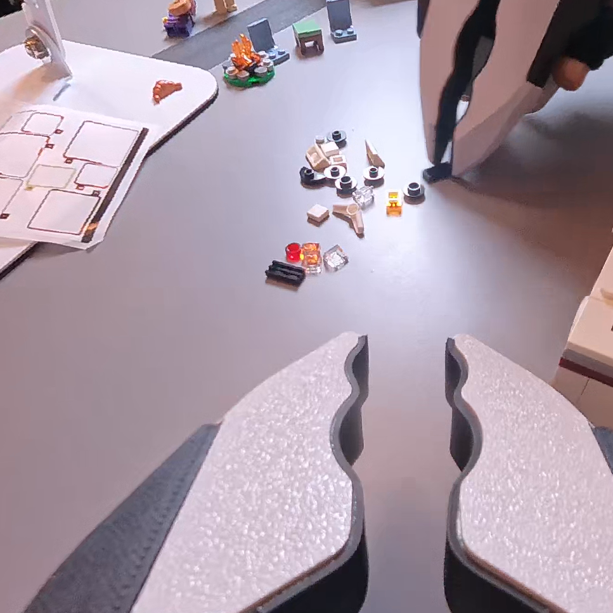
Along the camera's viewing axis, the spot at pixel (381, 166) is 0.279 m out.
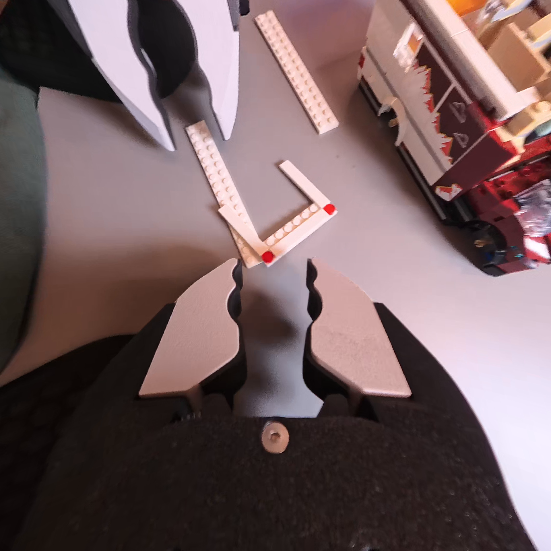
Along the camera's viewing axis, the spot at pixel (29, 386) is 0.142 m out.
